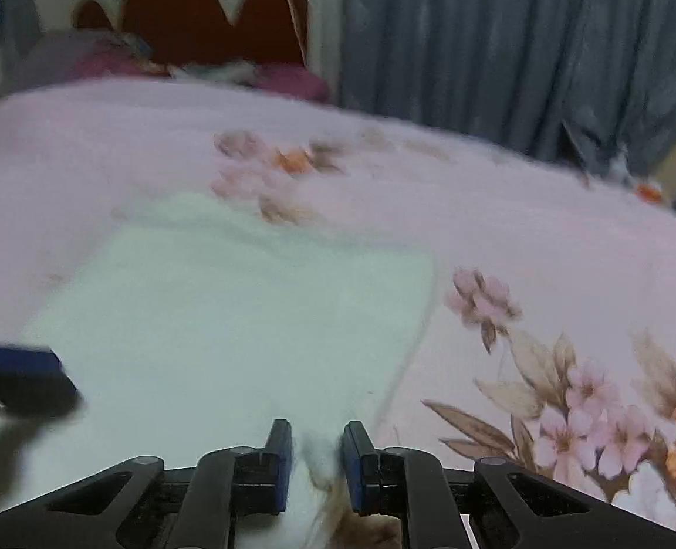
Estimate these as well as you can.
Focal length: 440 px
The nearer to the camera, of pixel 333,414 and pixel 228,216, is pixel 333,414.
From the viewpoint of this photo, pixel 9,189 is 29 centimeters away.
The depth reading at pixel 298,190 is 30 centimeters.
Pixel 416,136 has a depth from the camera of 39 centimeters.
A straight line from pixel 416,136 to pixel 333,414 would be 31 centimeters long.
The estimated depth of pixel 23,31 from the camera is 141 centimeters.
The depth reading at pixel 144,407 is 15 centimeters.
